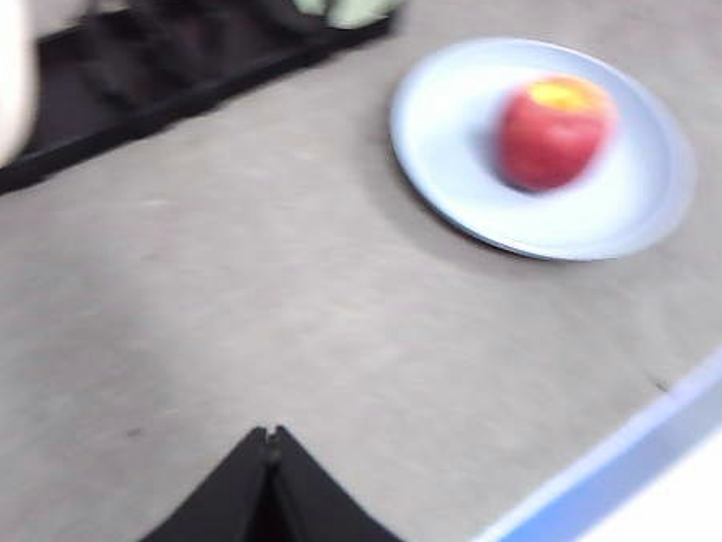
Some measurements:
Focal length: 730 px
Is a leftward sweep from the image centre the one that risks meeting the apple?
A. no B. yes
=> A
Relative to the blue plate @ (630, 197), is the camera's pointing error a rightward one?
A. no B. yes
=> A
To reach the blue plate @ (630, 197) from the image centre, should the gripper move towards or away from the image's right edge?
A. towards B. away from
=> A
If the camera had to dodge the apple, which way should it dodge, right or left?
A. left B. right
=> A
